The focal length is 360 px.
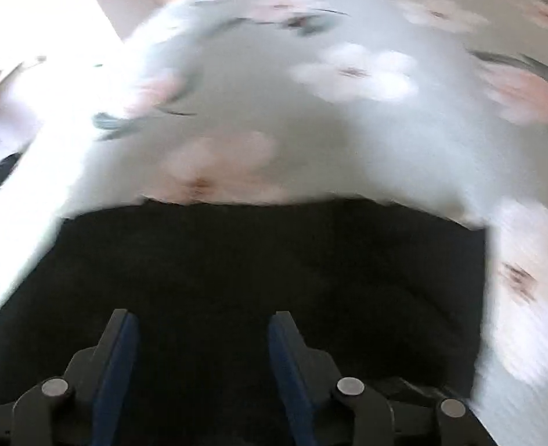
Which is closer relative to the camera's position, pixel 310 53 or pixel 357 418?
pixel 357 418

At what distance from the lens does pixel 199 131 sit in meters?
0.516

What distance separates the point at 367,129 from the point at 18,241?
55.3 cm

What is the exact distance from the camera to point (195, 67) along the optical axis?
650mm

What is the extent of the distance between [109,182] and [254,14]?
54.6 cm

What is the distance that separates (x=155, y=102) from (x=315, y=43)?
12.41 inches

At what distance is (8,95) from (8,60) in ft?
0.622

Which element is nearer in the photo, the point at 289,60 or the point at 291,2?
the point at 289,60

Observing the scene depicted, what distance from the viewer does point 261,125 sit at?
49.1cm

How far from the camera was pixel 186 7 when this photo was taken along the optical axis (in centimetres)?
92.2

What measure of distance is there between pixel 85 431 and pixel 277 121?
470 mm

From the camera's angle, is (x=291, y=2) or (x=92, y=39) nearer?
(x=291, y=2)

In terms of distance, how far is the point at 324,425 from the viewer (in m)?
0.071

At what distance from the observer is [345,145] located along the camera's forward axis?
1.421 feet

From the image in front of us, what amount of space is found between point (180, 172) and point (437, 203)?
32.9cm

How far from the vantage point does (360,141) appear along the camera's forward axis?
0.432 meters

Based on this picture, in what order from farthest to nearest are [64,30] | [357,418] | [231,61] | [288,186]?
[64,30] > [231,61] > [288,186] > [357,418]

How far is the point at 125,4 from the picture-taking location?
5.821 feet

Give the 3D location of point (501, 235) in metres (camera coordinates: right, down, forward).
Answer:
(0.240, 0.011, 0.319)

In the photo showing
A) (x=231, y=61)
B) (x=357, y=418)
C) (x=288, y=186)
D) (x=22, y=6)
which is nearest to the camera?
(x=357, y=418)

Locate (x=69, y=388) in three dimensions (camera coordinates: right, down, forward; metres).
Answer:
(-0.047, 0.040, 0.068)

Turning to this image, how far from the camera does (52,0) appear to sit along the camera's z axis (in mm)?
1410

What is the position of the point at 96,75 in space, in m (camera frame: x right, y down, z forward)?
(-0.441, -0.390, 0.787)
